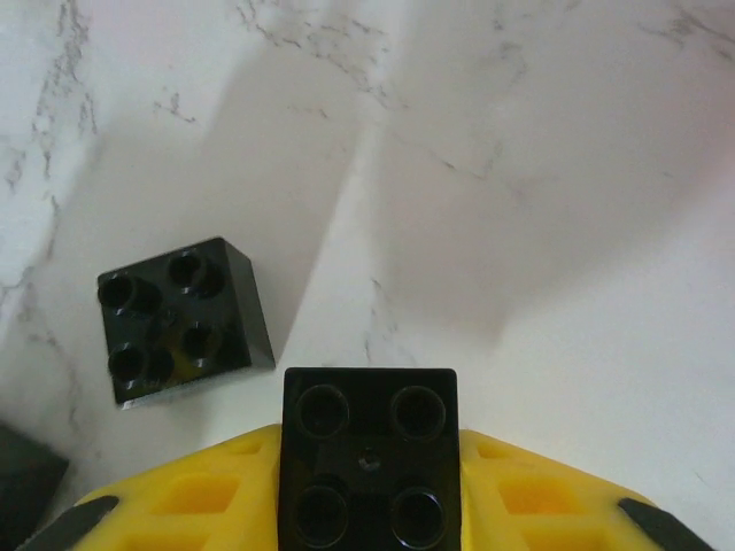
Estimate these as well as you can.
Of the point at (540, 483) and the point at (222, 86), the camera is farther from the point at (222, 86).
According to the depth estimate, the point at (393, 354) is 11.3 centimetres from the camera.
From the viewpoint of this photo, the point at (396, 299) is 11.6 centimetres away.
